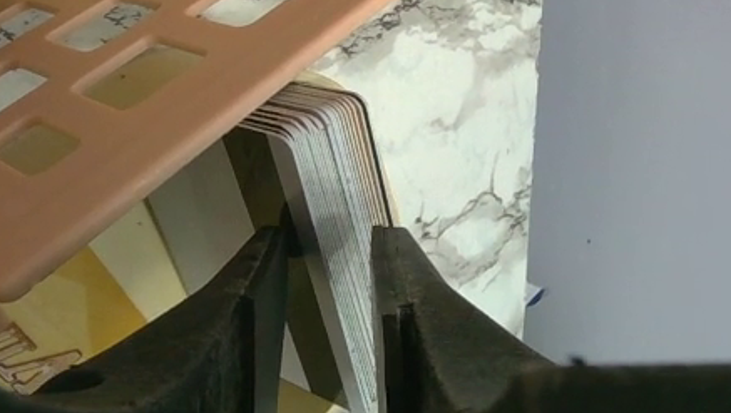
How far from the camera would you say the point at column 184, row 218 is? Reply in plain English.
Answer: Relative to the camera, the point at column 184, row 218 sits at a depth of 173 mm.
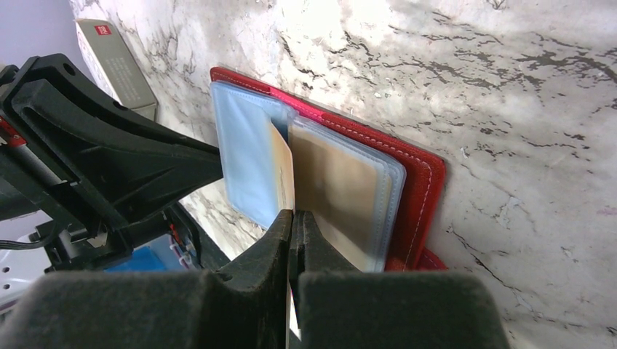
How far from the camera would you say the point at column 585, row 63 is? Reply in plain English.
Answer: Relative to the camera, the point at column 585, row 63 sits at a depth of 73 mm.
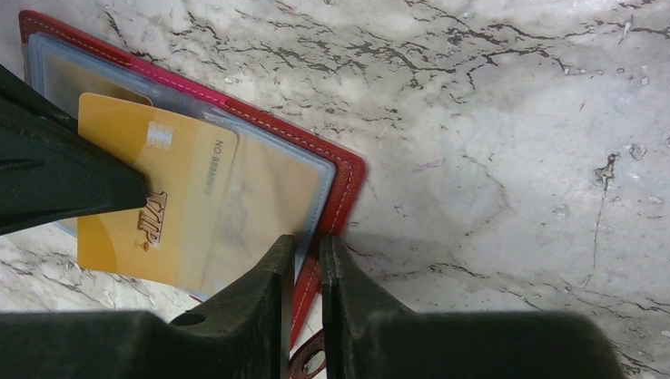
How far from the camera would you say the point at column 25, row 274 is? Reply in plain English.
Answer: Relative to the camera, the point at column 25, row 274 sits at a depth of 250 mm.
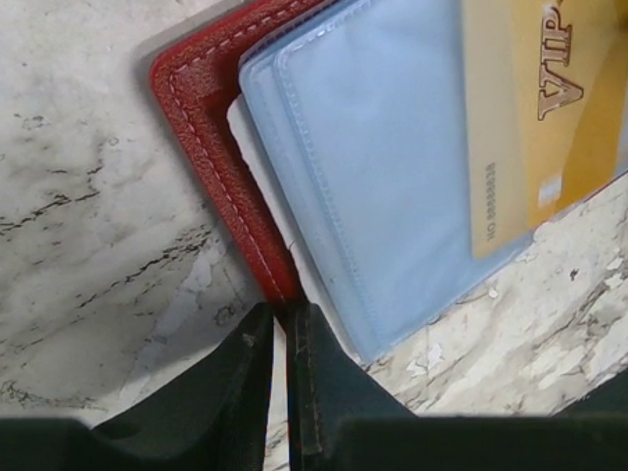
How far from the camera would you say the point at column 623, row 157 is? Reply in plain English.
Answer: Relative to the camera, the point at column 623, row 157 sits at a depth of 179 mm.
